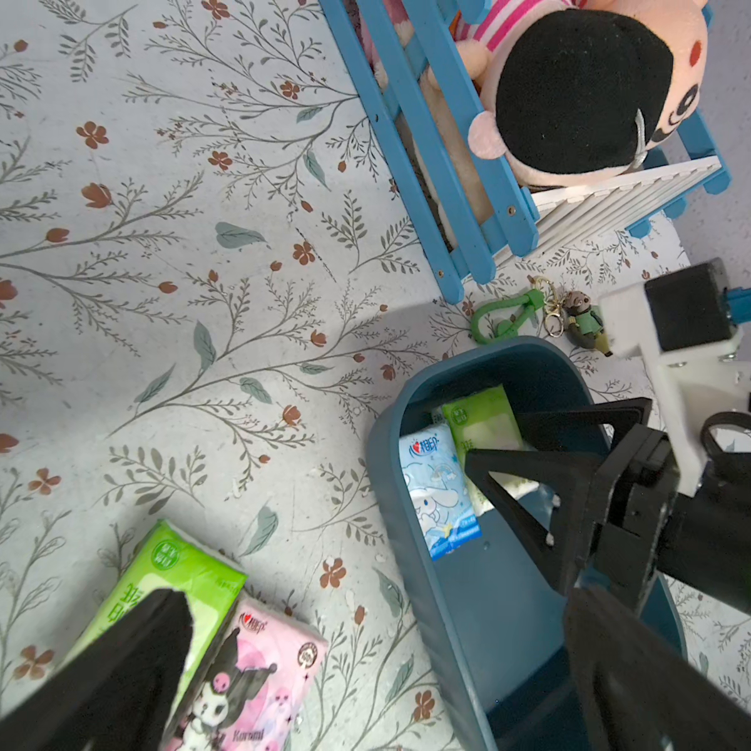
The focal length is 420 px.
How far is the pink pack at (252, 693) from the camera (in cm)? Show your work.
True size ≈ 5.0 cm
Opposite edges: (205, 671), (295, 715)
Apparent size = sqrt((295 - 205)^2 + (715 - 671)^2) = 100 px
Distance = focal length * true size / apparent size = 420 * 5.0 / 100 = 21.0 cm
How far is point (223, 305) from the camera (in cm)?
27.5
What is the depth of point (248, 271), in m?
0.288
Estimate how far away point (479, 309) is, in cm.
36.7
